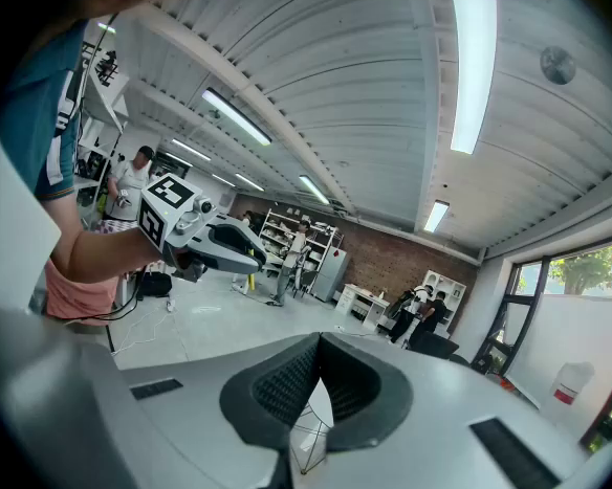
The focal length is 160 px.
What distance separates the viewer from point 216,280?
3359 mm

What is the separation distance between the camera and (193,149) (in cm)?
452.9

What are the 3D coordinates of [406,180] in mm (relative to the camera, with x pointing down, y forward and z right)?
(-1218, 2526, 1830)

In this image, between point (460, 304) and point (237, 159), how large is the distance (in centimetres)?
846.0

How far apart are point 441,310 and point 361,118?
384.1 centimetres

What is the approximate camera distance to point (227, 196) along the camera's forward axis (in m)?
6.892

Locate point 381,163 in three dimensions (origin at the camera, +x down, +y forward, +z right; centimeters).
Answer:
(-144.0, 245.7, 130.7)

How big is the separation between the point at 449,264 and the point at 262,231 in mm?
6618

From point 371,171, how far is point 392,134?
1100mm

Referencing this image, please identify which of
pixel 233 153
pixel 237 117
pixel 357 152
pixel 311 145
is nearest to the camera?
pixel 237 117

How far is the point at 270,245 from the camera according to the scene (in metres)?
6.171

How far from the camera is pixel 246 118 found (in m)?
2.108

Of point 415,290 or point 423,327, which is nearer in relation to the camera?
point 423,327

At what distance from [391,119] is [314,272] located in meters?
3.624

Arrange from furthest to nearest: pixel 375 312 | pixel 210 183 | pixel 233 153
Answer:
pixel 210 183 → pixel 233 153 → pixel 375 312

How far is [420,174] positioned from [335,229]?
308.8 cm

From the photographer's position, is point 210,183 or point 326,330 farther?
point 210,183

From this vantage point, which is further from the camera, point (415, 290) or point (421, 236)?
point (421, 236)

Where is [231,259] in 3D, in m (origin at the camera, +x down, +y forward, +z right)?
(0.018, 0.199, -0.098)

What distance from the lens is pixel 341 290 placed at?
16.708 feet

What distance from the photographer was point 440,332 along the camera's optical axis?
2.937m

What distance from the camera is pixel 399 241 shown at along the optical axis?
449.4cm

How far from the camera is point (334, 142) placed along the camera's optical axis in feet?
8.258
